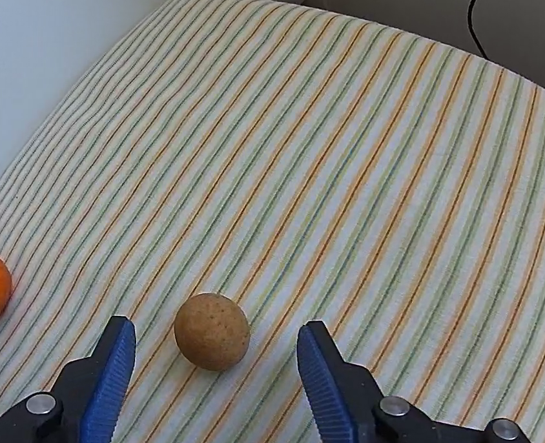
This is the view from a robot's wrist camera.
> From where this photo was taken, how far away is the small brown round fruit near (212, 332)?
A. 241 millimetres
B. 112 millimetres
C. 520 millimetres
D. 52 millimetres
B. 112 millimetres
> Measure the straight-line distance from the small brown round fruit near (212, 332) to the surface at (128, 164).
A. 43 millimetres
B. 94 millimetres
B. 94 millimetres
> Which one is less deep in the scene, the surface at (356, 373) or the surface at (454, 366)?
A. the surface at (454, 366)
B. the surface at (356, 373)
B. the surface at (356, 373)
> How far from the camera would you say the surface at (128, 164) is?
A. 169 millimetres
B. 274 millimetres
A. 169 millimetres
> How much distance separates the camera from the surface at (42, 24)?
A. 84 millimetres
B. 17 millimetres
C. 186 millimetres
D. 38 millimetres
C. 186 millimetres
> Is the distance from the camera to the surface at (246, 410) smaller than the distance from the camera to the surface at (8, 207)?
A. No
B. Yes
B. Yes
> Distance from the surface at (454, 366) to the surface at (246, 410)?
A. 133 millimetres
B. 67 millimetres
C. 94 millimetres
D. 189 millimetres
B. 67 millimetres
